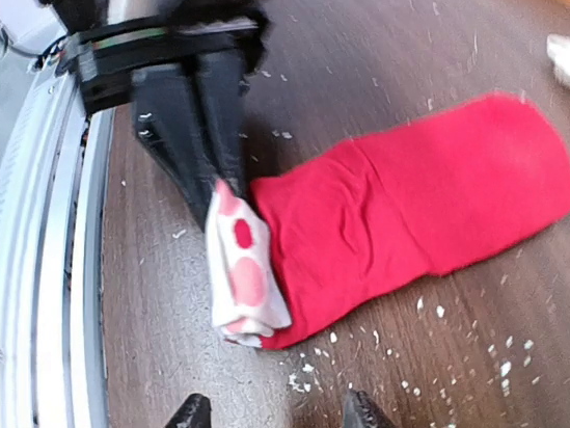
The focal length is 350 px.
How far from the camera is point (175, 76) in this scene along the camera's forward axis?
13.6cm

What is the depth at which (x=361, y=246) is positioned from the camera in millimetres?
151

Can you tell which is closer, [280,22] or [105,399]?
[105,399]

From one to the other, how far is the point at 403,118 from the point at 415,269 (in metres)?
0.098

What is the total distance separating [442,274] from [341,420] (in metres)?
0.077

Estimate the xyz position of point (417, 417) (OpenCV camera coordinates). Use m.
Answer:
(0.055, 0.082, 0.120)

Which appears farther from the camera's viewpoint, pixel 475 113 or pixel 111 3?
pixel 475 113

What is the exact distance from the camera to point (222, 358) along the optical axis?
0.484 feet

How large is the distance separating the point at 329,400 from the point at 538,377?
93mm

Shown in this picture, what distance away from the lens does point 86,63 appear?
4.77 inches

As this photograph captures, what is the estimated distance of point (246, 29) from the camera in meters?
0.160

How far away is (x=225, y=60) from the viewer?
147mm

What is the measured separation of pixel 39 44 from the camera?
0.417 m

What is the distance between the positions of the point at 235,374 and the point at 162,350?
3.9 cm

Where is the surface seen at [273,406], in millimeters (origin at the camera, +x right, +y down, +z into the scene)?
(-4, 81, 133)

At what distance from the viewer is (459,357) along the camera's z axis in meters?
0.128

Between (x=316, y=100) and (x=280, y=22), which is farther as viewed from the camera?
(x=280, y=22)

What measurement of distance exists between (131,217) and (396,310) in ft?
0.513

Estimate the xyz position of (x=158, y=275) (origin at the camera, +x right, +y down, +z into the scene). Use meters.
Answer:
(-0.066, 0.032, 0.175)

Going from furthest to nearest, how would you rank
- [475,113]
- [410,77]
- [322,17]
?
[322,17] > [410,77] > [475,113]

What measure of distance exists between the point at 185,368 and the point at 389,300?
98 mm

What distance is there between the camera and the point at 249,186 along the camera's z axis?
0.580 feet

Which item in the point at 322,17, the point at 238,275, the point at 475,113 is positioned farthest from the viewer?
the point at 322,17
